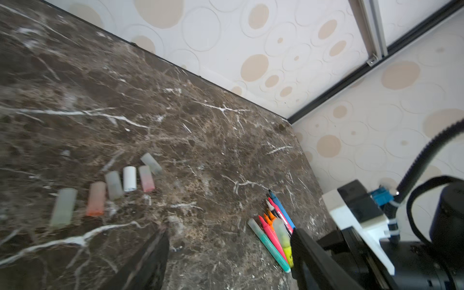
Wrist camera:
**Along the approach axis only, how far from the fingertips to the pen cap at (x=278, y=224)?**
0.207 m

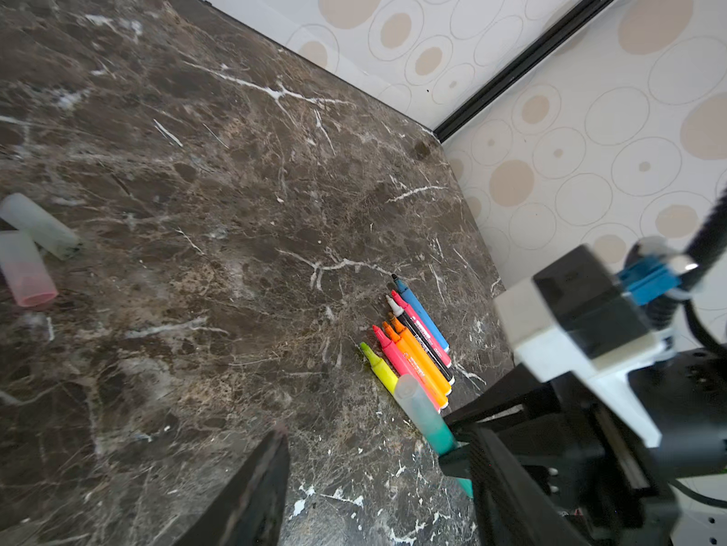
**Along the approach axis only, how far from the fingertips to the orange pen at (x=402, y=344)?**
0.214 m

